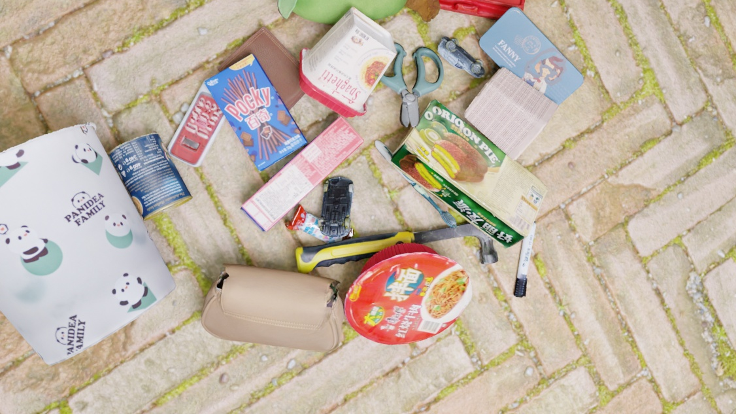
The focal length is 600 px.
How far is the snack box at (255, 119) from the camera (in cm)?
90.8
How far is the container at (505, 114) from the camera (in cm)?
94.9
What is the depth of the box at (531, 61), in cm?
97.4
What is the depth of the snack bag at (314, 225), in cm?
94.3
